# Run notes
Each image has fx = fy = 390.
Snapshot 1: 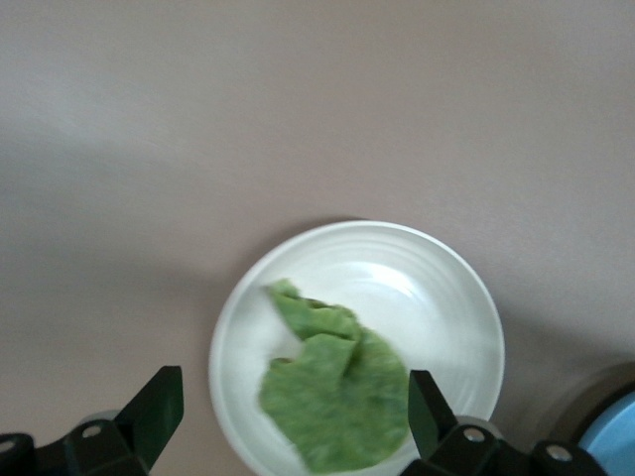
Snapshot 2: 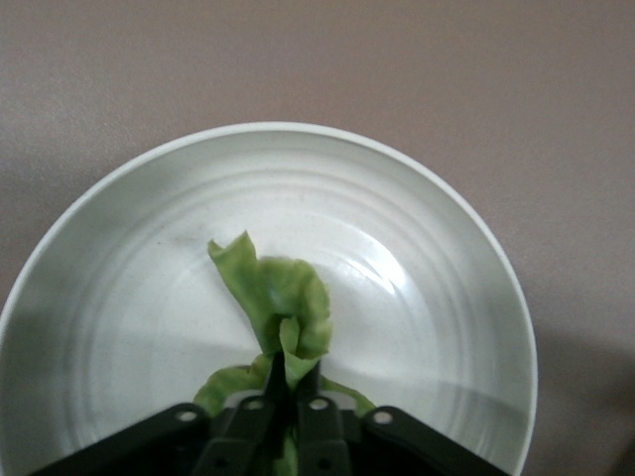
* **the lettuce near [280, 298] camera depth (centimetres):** 15
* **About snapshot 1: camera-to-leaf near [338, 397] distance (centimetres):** 26
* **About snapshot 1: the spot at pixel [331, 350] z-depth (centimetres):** 25
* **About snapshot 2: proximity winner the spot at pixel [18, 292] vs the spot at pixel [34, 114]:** spot at pixel [18, 292]
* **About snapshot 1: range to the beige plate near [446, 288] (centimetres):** 26
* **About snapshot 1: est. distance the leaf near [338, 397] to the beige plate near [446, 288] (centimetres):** 11
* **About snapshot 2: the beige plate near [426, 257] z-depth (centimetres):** 15
